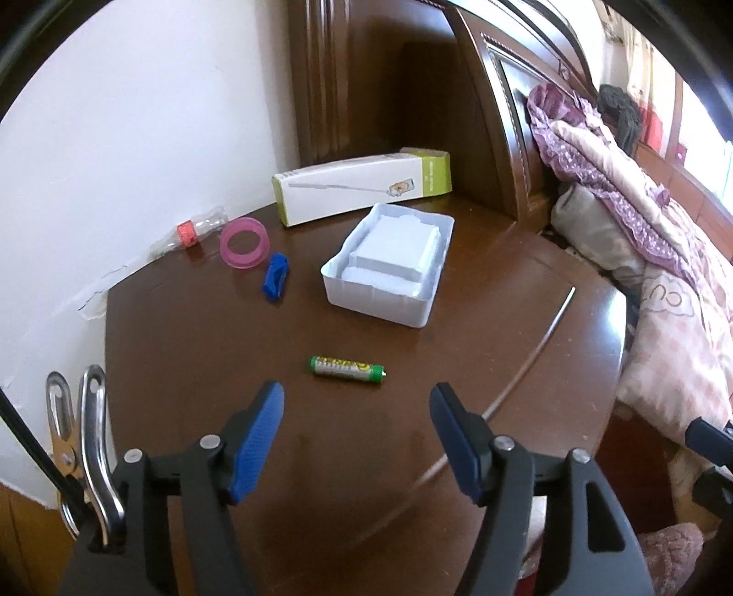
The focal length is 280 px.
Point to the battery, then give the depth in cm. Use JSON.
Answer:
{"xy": [347, 368], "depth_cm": 15.9}

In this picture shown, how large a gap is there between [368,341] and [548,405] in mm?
128

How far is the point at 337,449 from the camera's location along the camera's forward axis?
0.439ft

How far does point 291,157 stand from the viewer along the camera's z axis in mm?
311

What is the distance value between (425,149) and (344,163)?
0.147m

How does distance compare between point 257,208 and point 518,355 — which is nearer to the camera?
point 518,355

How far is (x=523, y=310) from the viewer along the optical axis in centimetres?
19.6

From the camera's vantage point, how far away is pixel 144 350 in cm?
17.9

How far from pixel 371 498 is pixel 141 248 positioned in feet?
1.088

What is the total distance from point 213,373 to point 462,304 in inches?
7.28

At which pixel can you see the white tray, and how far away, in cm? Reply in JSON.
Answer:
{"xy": [390, 266], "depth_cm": 18.7}

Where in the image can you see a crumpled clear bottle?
[193, 232]

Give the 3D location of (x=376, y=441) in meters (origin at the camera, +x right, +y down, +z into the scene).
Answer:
(0.011, 0.067, 0.136)

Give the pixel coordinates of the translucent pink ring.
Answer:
(244, 248)

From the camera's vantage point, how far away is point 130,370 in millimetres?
165

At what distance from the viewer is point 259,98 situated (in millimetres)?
237

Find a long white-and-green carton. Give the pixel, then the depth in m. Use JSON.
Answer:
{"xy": [362, 188], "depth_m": 0.285}

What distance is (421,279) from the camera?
17.9 cm

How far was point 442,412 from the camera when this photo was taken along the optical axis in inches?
3.82

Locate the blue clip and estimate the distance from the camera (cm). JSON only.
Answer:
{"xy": [275, 278], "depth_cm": 21.7}

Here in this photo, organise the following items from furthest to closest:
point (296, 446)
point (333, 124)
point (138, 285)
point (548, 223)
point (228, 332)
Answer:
point (548, 223), point (333, 124), point (138, 285), point (228, 332), point (296, 446)

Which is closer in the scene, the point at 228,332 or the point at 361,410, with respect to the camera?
the point at 361,410

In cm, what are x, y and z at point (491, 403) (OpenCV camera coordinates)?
(8.0, 5.4, 14.6)
